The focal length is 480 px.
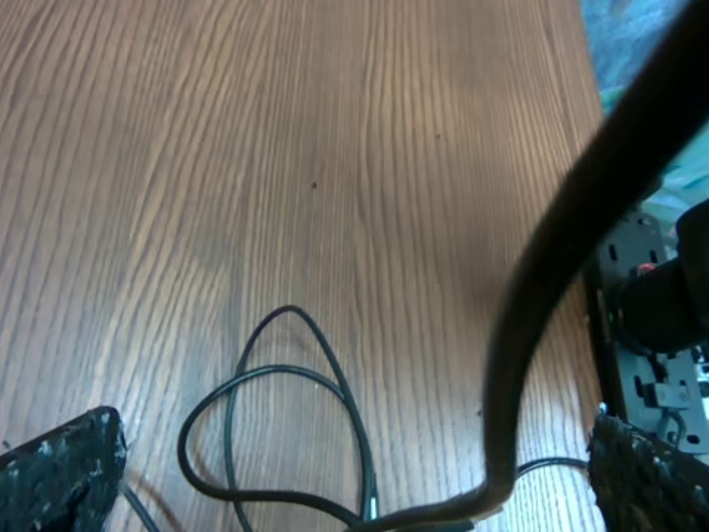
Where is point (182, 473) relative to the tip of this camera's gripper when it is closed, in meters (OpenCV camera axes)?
(-0.106, 0.093, 0.199)

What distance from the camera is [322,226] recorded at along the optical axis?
1.252 ft

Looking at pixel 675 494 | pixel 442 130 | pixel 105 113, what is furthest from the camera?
pixel 442 130

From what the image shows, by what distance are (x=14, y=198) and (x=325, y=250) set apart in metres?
0.223

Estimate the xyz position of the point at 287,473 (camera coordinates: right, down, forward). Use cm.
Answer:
(-4.3, 13.2, 30.6)

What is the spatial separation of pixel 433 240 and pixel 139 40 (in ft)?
1.004

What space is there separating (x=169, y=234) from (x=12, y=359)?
124mm

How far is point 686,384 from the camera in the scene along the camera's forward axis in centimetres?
36.0

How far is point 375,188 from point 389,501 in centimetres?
23.9

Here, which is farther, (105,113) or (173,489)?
(105,113)

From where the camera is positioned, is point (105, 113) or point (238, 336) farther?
point (105, 113)

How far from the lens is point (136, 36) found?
418mm

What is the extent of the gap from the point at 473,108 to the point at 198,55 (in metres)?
0.259

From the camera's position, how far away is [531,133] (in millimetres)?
470

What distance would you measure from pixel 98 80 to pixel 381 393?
0.336 metres

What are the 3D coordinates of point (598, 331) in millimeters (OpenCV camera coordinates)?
(197, 53, 380)

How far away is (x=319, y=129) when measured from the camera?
0.419 metres

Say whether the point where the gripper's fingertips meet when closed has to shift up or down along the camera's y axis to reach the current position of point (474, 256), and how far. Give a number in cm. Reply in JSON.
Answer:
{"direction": "up", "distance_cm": 4.2}

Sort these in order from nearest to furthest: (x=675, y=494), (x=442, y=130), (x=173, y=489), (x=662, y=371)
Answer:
1. (x=675, y=494)
2. (x=173, y=489)
3. (x=662, y=371)
4. (x=442, y=130)

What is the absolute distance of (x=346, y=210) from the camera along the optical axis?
15.43 inches

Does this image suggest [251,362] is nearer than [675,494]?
No

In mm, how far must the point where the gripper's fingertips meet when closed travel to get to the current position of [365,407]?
246

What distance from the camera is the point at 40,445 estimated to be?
75mm

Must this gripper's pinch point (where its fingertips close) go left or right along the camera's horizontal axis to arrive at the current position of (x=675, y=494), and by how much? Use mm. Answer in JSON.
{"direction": "right", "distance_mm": 46}

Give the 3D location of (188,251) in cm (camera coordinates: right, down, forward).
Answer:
(-12.0, -1.0, 35.1)

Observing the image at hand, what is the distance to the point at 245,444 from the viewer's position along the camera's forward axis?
308 millimetres

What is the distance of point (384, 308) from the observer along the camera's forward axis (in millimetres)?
365
